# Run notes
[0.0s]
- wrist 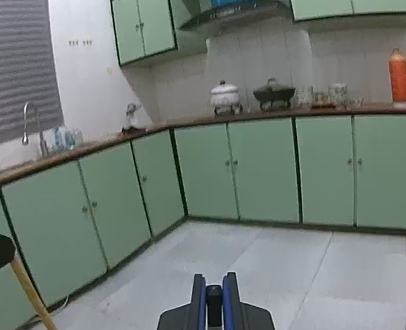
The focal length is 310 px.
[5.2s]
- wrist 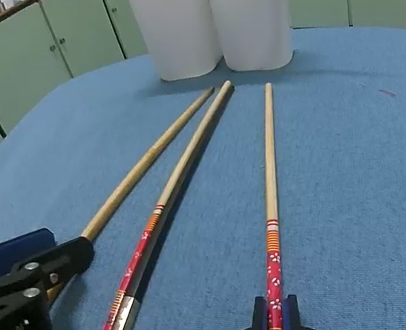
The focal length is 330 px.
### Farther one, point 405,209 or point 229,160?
point 229,160

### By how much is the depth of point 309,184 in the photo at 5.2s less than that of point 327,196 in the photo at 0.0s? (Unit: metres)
1.70 meters

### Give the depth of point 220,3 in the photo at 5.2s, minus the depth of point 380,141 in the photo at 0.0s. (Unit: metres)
-1.34 meters

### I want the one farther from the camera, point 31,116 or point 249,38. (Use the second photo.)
point 31,116

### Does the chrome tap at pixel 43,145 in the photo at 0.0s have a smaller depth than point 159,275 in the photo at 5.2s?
no

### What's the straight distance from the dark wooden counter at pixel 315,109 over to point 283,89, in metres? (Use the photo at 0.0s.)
0.33 meters

